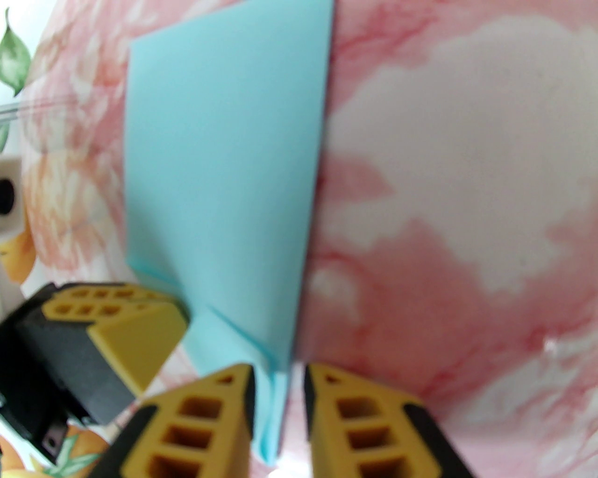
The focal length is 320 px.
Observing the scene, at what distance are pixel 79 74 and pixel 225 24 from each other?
14.5 centimetres

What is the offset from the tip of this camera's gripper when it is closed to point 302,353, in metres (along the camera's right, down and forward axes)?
(0.004, -0.010, 0.003)

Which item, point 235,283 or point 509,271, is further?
point 235,283

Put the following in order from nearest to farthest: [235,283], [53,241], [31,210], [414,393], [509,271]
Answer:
[509,271]
[414,393]
[235,283]
[53,241]
[31,210]

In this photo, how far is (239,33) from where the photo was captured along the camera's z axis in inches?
2.94

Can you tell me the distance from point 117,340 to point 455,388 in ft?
0.364

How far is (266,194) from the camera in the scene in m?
0.084

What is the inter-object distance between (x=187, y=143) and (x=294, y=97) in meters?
0.044

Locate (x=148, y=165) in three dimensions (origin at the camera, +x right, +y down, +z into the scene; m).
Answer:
(-0.054, -0.026, 0.116)

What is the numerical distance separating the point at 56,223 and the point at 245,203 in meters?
0.281

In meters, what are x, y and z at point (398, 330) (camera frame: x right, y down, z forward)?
(0.029, 0.025, 0.071)

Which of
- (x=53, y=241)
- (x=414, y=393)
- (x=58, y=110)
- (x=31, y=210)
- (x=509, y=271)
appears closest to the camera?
(x=509, y=271)

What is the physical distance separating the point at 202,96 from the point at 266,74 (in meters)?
0.026

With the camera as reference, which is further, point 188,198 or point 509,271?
point 188,198

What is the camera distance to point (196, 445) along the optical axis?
6.2 cm

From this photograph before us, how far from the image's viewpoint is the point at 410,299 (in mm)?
67

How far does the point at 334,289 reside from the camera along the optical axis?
0.080 m

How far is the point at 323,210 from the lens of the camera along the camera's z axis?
7.6cm

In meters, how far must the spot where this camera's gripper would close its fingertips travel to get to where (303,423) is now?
0.031

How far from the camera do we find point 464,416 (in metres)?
0.064

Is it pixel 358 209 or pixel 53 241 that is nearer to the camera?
pixel 358 209

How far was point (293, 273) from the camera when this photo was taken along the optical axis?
8.5 cm

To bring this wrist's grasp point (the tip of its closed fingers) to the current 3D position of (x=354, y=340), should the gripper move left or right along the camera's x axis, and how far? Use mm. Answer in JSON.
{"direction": "right", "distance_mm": 17}

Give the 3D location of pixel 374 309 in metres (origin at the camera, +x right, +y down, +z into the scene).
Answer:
(0.023, 0.020, 0.074)

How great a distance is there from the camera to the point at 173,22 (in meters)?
0.089

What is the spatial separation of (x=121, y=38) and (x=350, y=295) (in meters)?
0.148

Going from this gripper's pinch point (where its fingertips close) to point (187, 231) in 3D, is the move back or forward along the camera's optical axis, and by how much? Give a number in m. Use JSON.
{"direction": "forward", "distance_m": 0.019}
